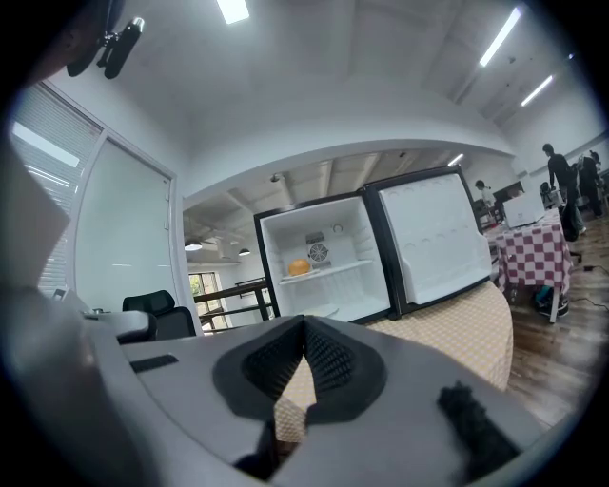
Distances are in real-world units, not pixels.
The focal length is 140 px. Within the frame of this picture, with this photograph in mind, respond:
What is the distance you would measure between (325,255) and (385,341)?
0.626 metres

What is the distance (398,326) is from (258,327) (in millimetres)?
498

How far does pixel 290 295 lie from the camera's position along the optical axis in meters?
0.637

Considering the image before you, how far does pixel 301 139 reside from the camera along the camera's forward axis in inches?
57.11

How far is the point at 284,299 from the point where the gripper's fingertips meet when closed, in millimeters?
424

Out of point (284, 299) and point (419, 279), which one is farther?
point (284, 299)

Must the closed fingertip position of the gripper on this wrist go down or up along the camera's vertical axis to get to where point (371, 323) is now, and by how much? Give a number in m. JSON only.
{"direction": "down", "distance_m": 0.239}

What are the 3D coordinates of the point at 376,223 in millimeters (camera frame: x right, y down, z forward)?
(237, -68, 452)

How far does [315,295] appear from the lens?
2.176 ft

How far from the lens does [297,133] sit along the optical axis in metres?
1.472

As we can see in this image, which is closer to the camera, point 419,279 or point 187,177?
point 419,279

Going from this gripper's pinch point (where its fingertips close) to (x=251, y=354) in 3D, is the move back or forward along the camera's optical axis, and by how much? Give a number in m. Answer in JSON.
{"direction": "back", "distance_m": 0.051}

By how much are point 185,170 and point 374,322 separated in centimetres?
251.2

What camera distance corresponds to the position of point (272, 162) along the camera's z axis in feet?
4.687

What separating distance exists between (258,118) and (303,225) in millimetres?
1995

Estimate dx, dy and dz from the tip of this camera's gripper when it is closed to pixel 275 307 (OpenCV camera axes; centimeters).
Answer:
(-9.6, 16.6, 35.3)

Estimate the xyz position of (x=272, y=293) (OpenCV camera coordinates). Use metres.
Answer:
(-0.113, 0.170, 0.467)

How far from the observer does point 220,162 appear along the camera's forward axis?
150.2 cm

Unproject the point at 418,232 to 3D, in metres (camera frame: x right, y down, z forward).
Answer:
(0.363, -0.035, 0.395)

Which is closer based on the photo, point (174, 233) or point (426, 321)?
point (426, 321)

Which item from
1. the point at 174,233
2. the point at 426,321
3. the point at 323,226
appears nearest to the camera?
the point at 426,321

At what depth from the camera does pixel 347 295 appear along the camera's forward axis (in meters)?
0.655

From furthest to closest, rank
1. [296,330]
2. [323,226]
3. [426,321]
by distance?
[323,226]
[426,321]
[296,330]

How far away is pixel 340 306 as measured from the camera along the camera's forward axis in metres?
0.583

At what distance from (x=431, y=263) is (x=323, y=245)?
45.5 centimetres

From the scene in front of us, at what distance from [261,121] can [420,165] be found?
4410 mm

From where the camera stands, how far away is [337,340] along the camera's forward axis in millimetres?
70
